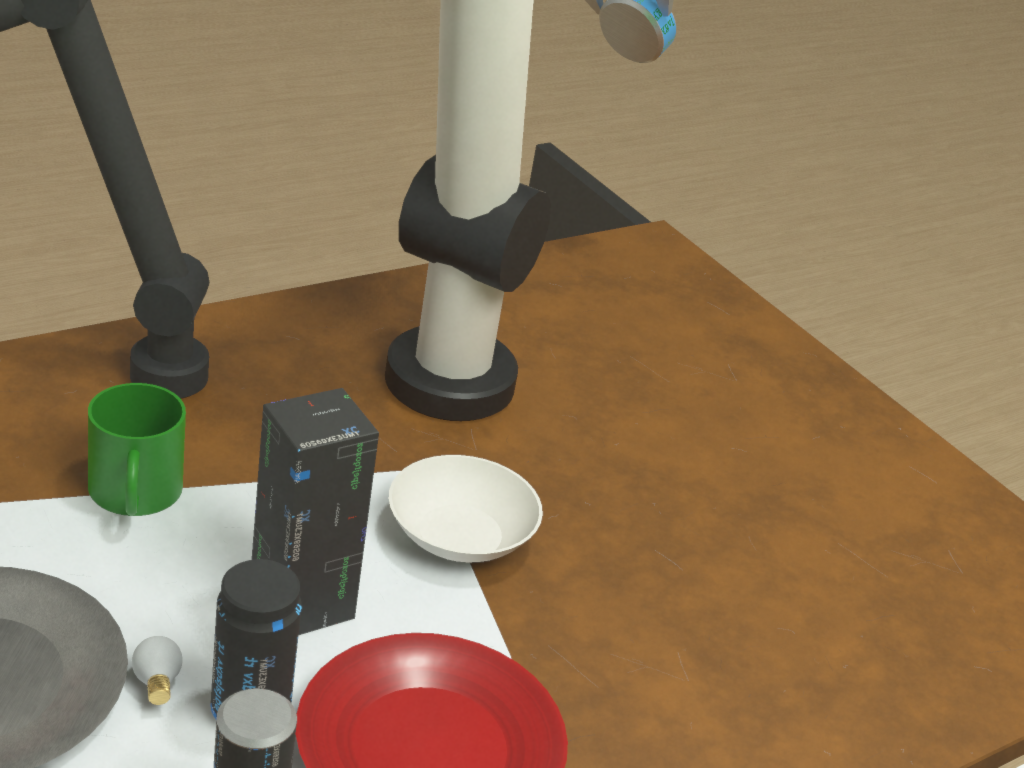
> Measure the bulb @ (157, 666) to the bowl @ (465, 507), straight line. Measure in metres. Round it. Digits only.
0.4
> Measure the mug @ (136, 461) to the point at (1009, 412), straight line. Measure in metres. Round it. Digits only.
2.1
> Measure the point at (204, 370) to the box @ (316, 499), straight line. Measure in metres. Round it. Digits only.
0.4
